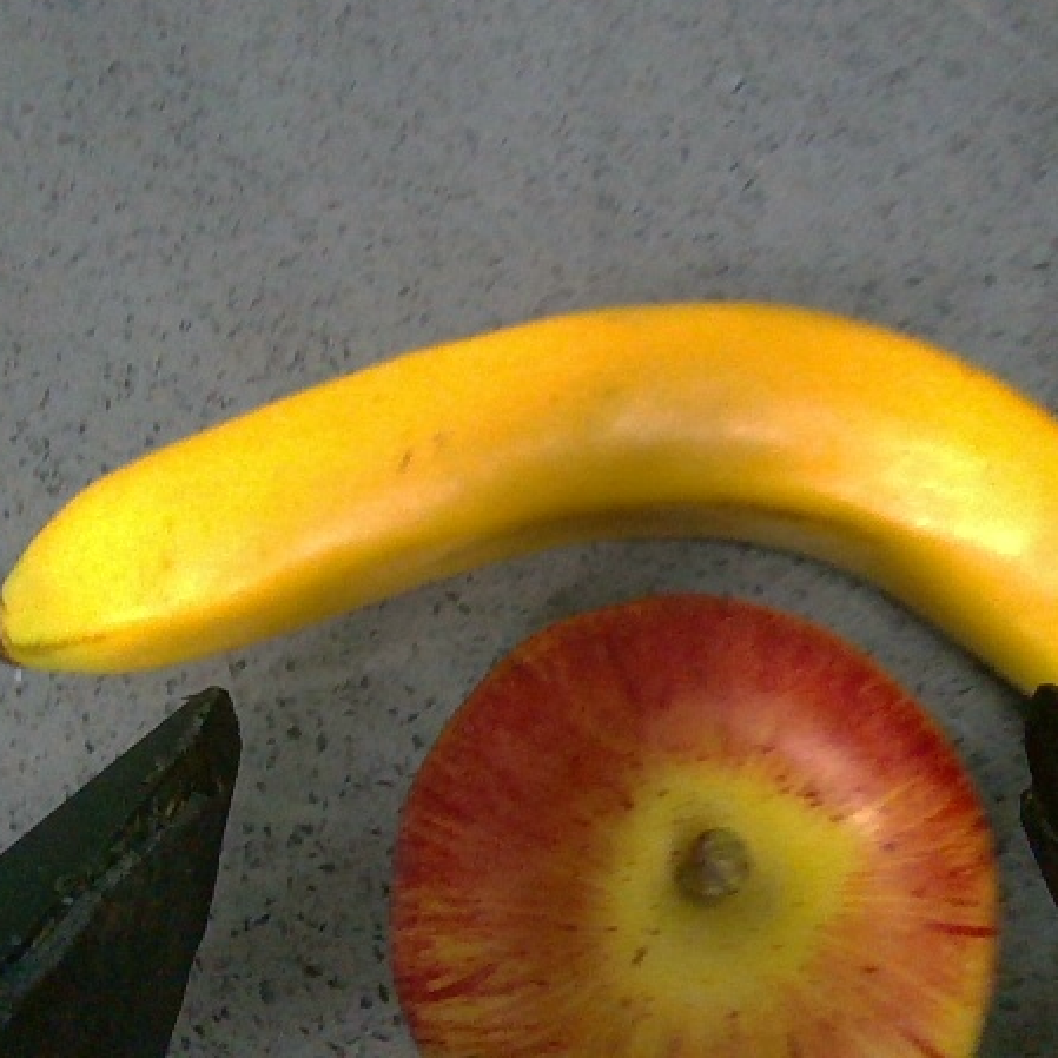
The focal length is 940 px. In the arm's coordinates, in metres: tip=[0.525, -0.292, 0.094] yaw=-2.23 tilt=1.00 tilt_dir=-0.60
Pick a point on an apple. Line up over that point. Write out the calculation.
Apple: pixel (696, 873)
Where the gripper would land: (611, 704)
Offset right in the picture ≈ 0.008 m
Offset up in the picture ≈ -0.017 m
Picture right, in the arm's axes = (cos(yaw), sin(yaw)) = (cos(-2.23), sin(-2.23)) = (-0.612, -0.790)
Picture up, in the arm's axes = (-sin(yaw), cos(yaw)) = (0.790, -0.612)
Move = offset right × picture right + offset up × picture up = 0.008 × (-0.612, -0.790) + (-0.017) × (0.790, -0.612) = (-0.018, 0.004) m
Goal = tip + move = (0.525, -0.292) + (-0.018, 0.004) = (0.507, -0.288) m
Length of the move = √((-0.018)² + 0.004²) = 0.018 m
Lined up before the move (within 0.02 m)? 0.018 < 0.02, so yes
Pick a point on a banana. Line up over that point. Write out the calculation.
Banana: pixel (602, 458)
Where the gripper would land: (611, 704)
Offset right in the picture ≈ 0.000 m
Offset up in the picture ≈ 0.042 m
Picture right, in the arm's axes = (cos(yaw), sin(yaw)) = (cos(-2.23), sin(-2.23)) = (-0.612, -0.790)
Picture up, in the arm's axes = (-sin(yaw), cos(yaw)) = (0.790, -0.612)
Move = offset right × picture right + offset up × picture up = 0.000 × (-0.612, -0.790) + 0.042 × (0.790, -0.612) = (0.033, -0.026) m
Goal = tip + move = (0.525, -0.292) + (0.033, -0.026) = (0.558, -0.318) m
Length of the move = √(0.033² + (-0.026)²) = 0.042 m
Lined up before the move (within 0.02 m)? 0.042 ≥ 0.02, so no
